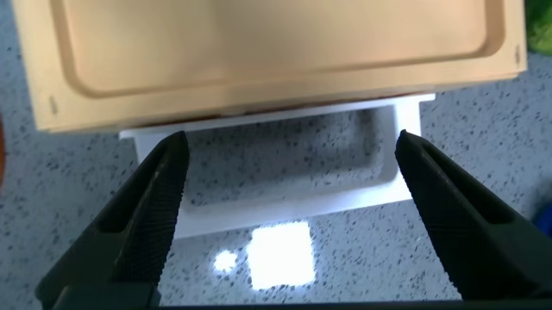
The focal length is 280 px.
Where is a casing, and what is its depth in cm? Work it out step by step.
Pixel: (276, 43)
Opposite edges: (25, 66), (526, 66)
Apparent span = 526 - 25 = 501 px
Real span ≈ 19.2 cm
Depth = focal length × real span / apparent span = 280 × 19.2 / 501 = 10.7 cm
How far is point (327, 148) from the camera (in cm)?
18.9
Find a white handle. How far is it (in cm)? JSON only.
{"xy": [293, 207], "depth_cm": 14.4}
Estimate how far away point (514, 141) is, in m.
0.21
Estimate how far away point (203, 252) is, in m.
0.18
